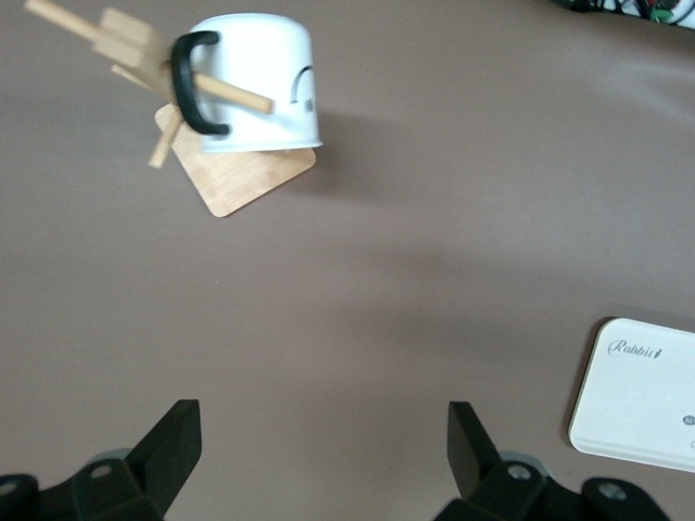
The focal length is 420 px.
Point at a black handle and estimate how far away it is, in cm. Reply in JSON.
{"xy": [181, 73], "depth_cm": 24.9}
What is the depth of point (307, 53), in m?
0.290
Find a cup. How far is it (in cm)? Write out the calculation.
Location: (254, 51)
Edges: (174, 90), (312, 76)
Apparent size = √((312 - 174)² + (90 - 76)²) = 139 px
Real size ≈ 9.3 cm
Depth = focal length × real size / apparent size = 420 × 9.3 / 139 = 28.1 cm
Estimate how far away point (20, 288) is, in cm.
57.5
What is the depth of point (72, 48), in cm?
54.1
